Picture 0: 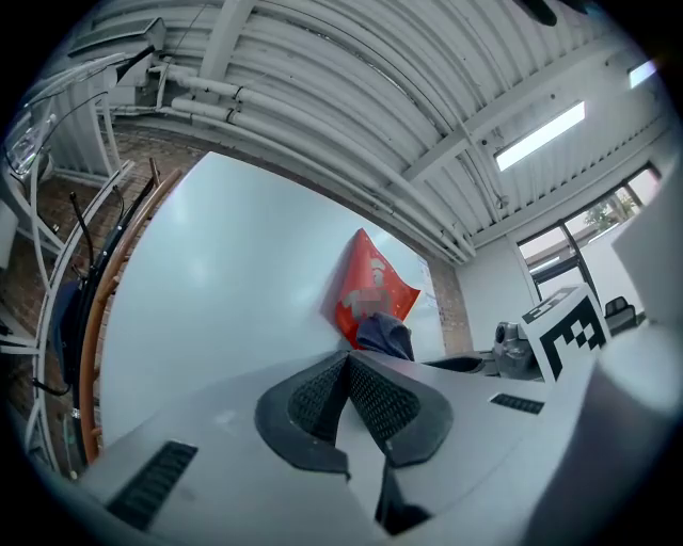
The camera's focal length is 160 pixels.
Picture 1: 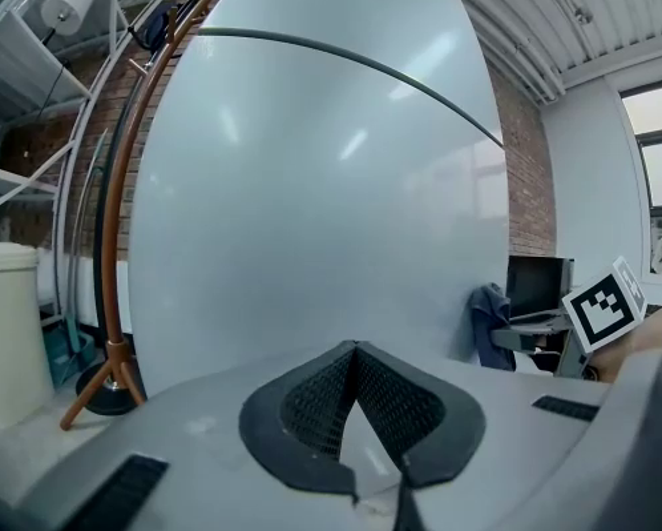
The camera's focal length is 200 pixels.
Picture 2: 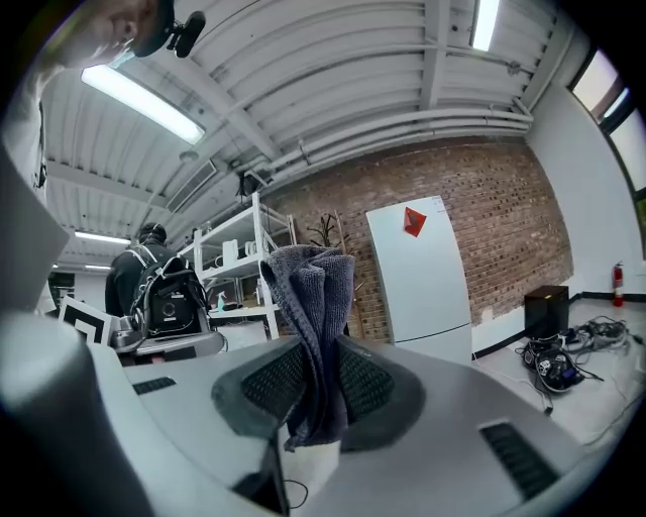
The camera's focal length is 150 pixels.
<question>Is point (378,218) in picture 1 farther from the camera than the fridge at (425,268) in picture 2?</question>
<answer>no</answer>
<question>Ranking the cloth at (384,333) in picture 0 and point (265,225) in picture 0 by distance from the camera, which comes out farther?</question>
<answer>point (265,225) in picture 0</answer>
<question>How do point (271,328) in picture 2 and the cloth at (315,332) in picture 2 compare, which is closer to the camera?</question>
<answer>the cloth at (315,332) in picture 2</answer>
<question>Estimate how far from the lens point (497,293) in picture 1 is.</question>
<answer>0.236 m</answer>
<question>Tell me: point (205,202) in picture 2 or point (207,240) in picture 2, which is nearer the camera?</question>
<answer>point (207,240) in picture 2</answer>
